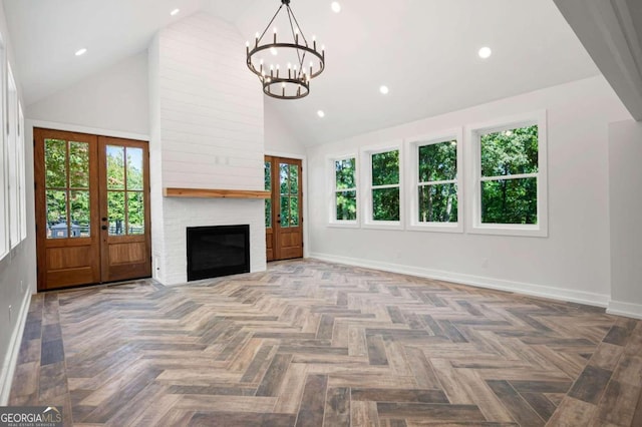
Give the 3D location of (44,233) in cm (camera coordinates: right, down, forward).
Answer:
(-399, 28, 488)

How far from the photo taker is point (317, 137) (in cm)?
770

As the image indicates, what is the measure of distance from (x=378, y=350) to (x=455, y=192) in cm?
357

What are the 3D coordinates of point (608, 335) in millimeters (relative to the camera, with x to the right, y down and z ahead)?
(2627, 1114, 3086)

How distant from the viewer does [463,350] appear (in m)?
2.81

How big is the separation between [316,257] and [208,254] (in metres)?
2.92

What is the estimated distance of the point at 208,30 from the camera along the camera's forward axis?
5.77m

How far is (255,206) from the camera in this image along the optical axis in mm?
6422

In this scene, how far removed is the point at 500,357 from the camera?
2664 millimetres

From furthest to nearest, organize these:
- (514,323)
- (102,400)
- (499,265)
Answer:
(499,265) > (514,323) > (102,400)

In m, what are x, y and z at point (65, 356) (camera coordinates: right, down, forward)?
(-2.09, 1.17, 2.76)

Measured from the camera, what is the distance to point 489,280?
16.4 ft

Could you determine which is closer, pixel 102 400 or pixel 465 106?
pixel 102 400

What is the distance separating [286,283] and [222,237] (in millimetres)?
1510

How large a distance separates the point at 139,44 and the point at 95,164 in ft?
6.70

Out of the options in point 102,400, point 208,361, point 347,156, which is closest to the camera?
point 102,400

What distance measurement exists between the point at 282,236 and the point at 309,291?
3.13 m

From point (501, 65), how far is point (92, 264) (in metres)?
6.57

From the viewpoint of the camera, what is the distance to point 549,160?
4383 mm

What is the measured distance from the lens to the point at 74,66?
4.53m

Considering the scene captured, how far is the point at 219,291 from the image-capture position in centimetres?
492

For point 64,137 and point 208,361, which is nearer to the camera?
point 208,361

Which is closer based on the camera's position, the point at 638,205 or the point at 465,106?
the point at 638,205
